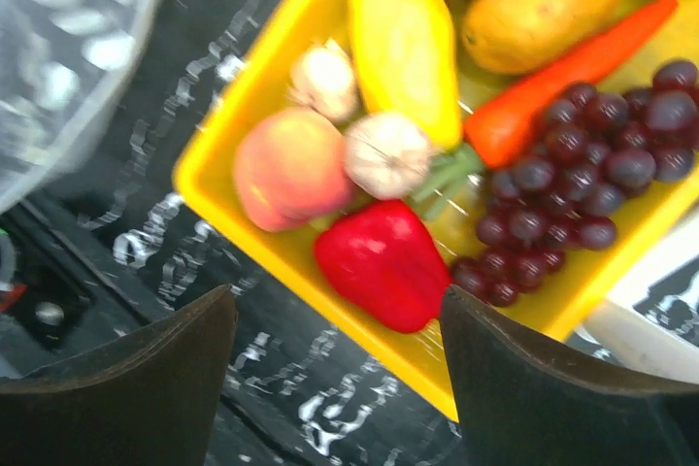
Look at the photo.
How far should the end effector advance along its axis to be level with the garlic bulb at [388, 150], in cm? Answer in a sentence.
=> Measured along the approach axis, the fingertips are short of the garlic bulb at [388, 150] by 10.1 centimeters.
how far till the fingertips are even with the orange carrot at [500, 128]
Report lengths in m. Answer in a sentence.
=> Measured along the approach axis, the fingertips are short of the orange carrot at [500, 128] by 0.128 meters.
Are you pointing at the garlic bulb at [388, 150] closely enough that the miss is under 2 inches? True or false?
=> true
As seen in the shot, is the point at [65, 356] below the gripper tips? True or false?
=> True.
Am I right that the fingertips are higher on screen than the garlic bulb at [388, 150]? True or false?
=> False.
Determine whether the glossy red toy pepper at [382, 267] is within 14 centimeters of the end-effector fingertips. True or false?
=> true
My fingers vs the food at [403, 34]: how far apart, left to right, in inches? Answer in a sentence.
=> The off-center distance of the food at [403, 34] from the gripper centerline is 1.8 inches to the right.
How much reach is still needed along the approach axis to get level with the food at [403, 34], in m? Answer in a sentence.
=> The approach-axis offset between the TCP and the food at [403, 34] is 0.161 meters.
